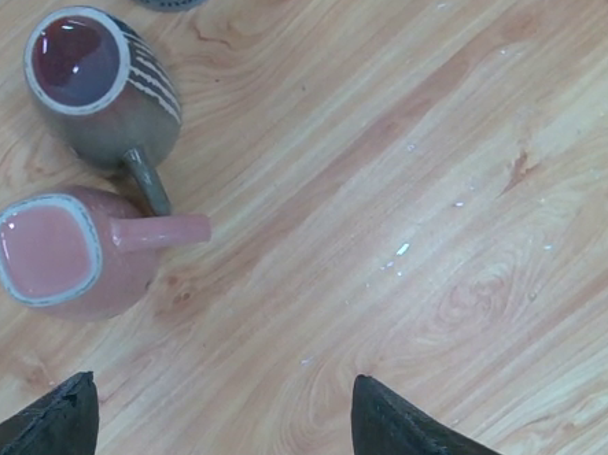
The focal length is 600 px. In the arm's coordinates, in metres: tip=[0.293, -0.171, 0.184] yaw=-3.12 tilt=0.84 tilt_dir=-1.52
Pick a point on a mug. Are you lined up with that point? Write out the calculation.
Mug: at (103, 91)
Going straight down, the gripper lands at: (234, 333)
Offset right in the image ~ -0.051 m
Offset up in the image ~ 0.101 m
Image right, in the arm's axes = (cos(yaw), sin(yaw)) = (cos(-3.12), sin(-3.12)) = (-1.000, -0.022)
Image up, in the arm's axes = (-sin(yaw), cos(yaw)) = (0.022, -1.000)
Move = offset right * image right + offset up * image up = -0.051 * (-1.000, -0.022) + 0.101 * (0.022, -1.000) = (0.053, -0.100) m
Target = tip + move = (0.293, -0.171) + (0.053, -0.100) = (0.346, -0.271) m
Distance to move = sqrt(0.053**2 + (-0.100)**2) = 0.113 m
Lined up (within 0.02 m)? 0.113 >= 0.02, so no
